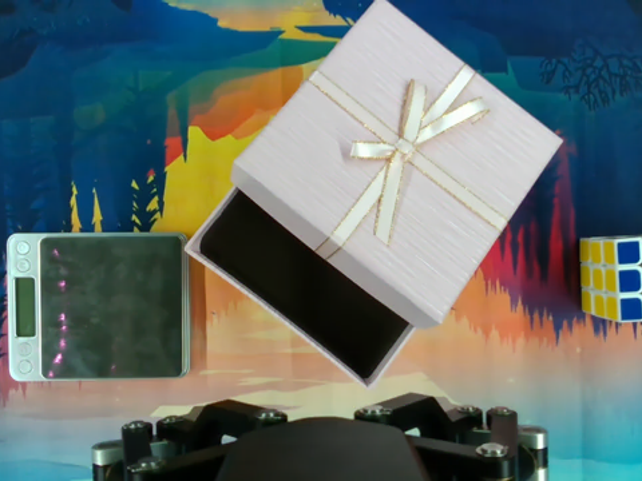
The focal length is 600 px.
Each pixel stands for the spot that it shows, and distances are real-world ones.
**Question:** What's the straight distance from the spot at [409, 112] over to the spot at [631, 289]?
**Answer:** I get 18.6cm.

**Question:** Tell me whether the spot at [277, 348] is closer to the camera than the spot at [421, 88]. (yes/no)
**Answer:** No

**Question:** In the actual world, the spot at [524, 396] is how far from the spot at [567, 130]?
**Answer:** I get 19.9cm.

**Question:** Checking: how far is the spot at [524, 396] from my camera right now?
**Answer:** Around 44.7cm.

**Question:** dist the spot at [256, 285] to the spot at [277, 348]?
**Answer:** About 7.3cm.

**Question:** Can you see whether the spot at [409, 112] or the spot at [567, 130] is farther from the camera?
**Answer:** It would be the spot at [567, 130].

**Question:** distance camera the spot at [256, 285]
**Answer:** 39.3cm, roughly.

